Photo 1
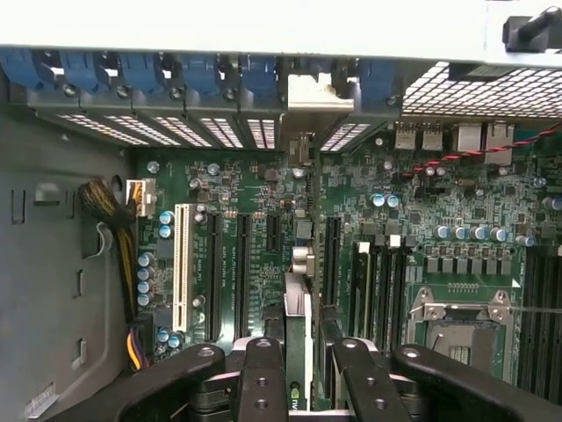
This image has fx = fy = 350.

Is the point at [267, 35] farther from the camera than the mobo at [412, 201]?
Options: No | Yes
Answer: No
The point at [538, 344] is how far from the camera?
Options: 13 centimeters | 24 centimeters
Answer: 24 centimeters
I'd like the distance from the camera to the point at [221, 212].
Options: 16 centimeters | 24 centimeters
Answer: 24 centimeters
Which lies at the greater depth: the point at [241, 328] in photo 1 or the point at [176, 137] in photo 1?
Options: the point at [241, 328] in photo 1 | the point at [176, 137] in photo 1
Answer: the point at [241, 328] in photo 1
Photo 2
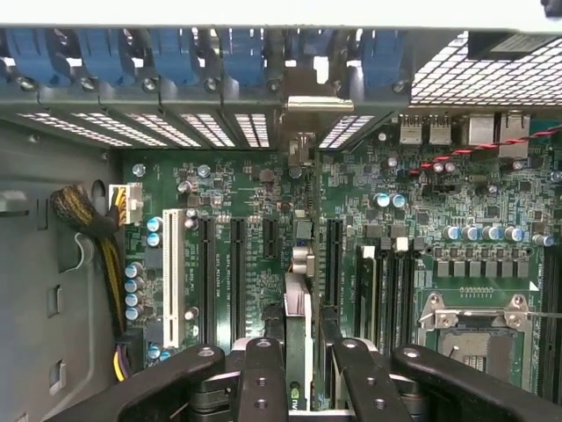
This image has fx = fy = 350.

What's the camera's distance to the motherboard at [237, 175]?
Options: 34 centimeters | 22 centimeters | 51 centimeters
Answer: 22 centimeters
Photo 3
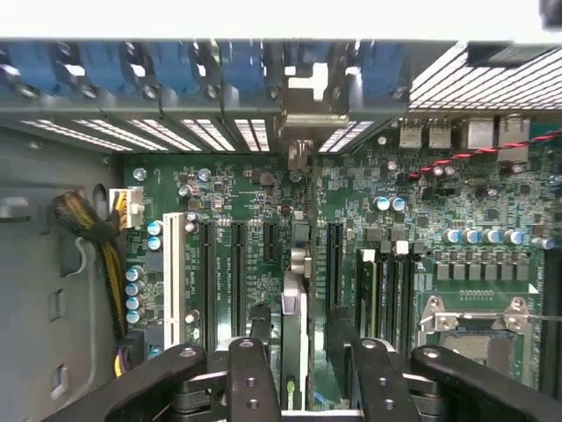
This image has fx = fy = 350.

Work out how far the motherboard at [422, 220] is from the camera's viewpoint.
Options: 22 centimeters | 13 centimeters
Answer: 22 centimeters
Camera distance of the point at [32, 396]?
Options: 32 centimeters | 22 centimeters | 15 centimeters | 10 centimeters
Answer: 15 centimeters
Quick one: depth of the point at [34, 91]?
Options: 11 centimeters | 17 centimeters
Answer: 11 centimeters
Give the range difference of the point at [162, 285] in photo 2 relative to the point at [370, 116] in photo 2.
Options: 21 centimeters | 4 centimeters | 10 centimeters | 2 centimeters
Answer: 10 centimeters
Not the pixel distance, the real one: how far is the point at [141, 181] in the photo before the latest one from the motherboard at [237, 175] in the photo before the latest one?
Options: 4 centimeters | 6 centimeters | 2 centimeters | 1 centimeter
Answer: 6 centimeters
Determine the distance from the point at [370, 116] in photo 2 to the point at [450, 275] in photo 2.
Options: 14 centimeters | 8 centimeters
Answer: 14 centimeters
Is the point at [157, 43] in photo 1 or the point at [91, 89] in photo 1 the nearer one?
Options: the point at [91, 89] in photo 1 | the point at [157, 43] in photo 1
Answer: the point at [157, 43] in photo 1
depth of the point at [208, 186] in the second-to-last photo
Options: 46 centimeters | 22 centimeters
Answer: 22 centimeters
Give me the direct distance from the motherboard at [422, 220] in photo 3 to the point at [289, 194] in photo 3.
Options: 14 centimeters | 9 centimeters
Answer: 9 centimeters
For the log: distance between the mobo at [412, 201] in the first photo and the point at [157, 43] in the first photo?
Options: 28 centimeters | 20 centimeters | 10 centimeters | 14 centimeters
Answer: 20 centimeters
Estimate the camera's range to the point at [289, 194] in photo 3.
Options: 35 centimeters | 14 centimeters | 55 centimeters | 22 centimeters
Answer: 22 centimeters
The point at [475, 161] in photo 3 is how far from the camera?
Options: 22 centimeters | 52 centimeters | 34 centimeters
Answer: 22 centimeters
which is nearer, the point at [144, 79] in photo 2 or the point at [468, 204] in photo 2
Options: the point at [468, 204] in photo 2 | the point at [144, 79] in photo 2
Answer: the point at [144, 79] in photo 2
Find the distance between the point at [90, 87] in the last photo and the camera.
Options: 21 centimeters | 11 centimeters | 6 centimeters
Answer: 11 centimeters
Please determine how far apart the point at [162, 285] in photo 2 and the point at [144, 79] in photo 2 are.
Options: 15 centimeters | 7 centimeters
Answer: 15 centimeters
